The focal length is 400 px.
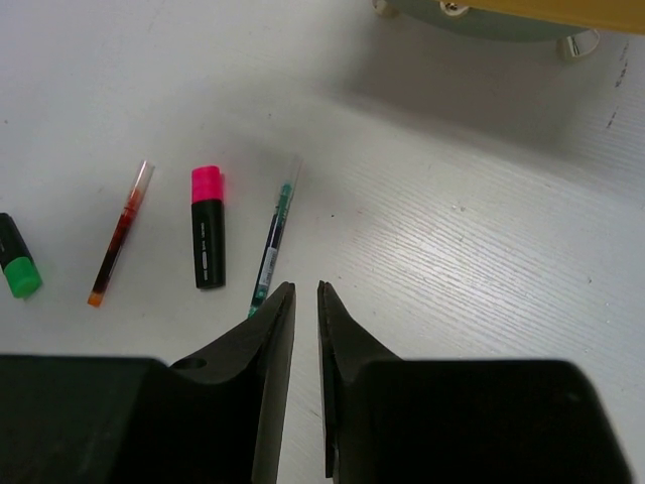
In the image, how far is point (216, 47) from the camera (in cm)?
39.7

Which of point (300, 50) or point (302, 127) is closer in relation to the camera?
point (302, 127)

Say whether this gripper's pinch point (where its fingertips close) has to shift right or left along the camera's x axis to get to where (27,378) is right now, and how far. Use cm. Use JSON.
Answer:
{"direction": "left", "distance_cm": 1.9}

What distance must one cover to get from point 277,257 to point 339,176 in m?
0.081

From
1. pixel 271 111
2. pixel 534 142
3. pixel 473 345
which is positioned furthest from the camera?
pixel 271 111

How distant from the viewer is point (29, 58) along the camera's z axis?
489 mm

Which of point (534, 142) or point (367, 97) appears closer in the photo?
point (534, 142)

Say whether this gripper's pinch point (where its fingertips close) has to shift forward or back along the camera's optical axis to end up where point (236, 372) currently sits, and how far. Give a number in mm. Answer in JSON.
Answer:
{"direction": "back", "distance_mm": 82}

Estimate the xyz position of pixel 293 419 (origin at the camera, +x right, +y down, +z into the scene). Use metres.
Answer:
(-0.020, 0.121, 0.277)

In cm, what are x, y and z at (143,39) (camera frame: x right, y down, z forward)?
(-19.9, -23.2, 43.5)

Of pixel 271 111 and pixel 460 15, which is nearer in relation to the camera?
pixel 460 15

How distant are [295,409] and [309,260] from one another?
10.8 cm

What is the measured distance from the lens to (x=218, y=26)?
405 millimetres

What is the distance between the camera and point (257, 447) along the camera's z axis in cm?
7.2

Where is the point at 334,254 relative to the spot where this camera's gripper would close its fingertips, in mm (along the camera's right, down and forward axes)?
(15, -12, 151)

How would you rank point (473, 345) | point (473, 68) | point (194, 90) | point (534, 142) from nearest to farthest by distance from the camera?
point (473, 345)
point (534, 142)
point (473, 68)
point (194, 90)

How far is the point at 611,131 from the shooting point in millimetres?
266

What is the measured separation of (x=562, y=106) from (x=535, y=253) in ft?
0.366

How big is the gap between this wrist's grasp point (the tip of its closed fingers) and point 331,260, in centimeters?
15.1

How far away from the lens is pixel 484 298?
0.261m

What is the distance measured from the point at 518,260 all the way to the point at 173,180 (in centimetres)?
29.8

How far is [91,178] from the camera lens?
400 mm

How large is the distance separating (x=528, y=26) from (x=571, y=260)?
0.153 metres

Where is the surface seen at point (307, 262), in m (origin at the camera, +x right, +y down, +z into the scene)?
(-0.012, 0.011, 0.305)

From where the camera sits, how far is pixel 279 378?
4.16 inches

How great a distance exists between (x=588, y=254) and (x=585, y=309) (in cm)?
3.5

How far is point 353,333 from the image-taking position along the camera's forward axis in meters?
0.096
